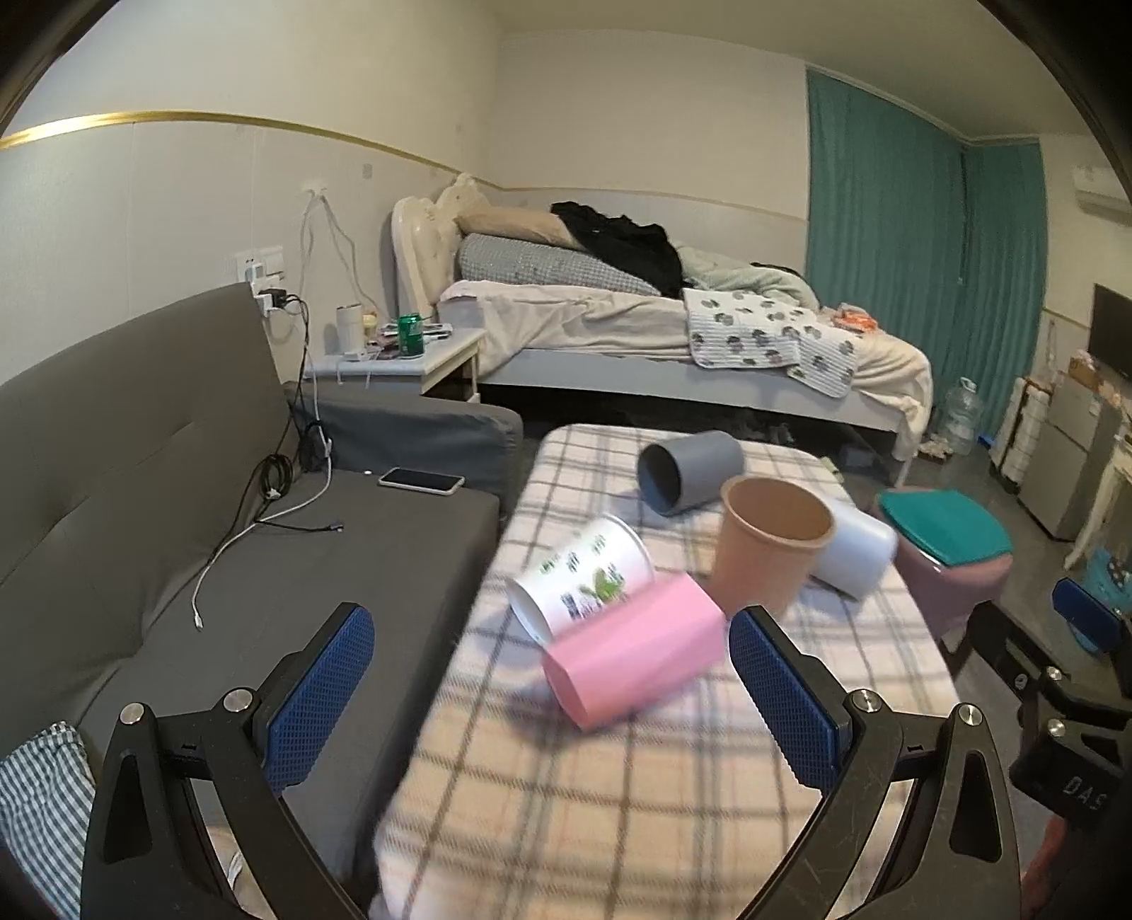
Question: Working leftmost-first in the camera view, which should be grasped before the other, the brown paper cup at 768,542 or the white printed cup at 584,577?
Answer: the white printed cup

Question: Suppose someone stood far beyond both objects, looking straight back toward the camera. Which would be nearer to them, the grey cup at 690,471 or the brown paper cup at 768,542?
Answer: the grey cup

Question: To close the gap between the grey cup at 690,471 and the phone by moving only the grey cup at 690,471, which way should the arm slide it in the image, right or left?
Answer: left

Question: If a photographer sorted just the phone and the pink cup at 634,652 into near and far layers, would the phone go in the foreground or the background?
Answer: the background

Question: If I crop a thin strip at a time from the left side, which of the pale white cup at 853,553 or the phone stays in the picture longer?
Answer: the pale white cup

